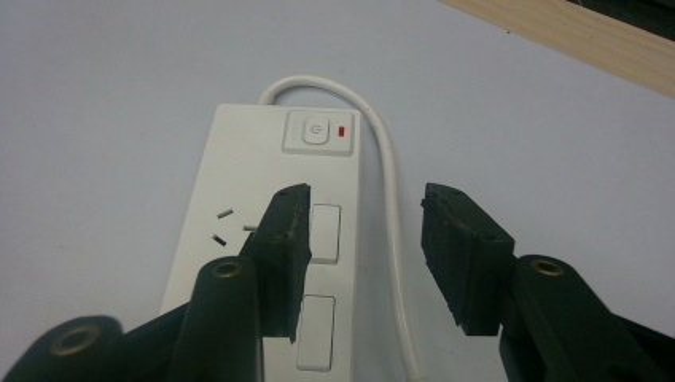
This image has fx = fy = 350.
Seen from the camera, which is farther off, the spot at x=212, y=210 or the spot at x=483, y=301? The spot at x=212, y=210
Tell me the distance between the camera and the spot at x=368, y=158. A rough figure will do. 21 cm
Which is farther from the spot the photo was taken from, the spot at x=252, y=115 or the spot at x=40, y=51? The spot at x=40, y=51
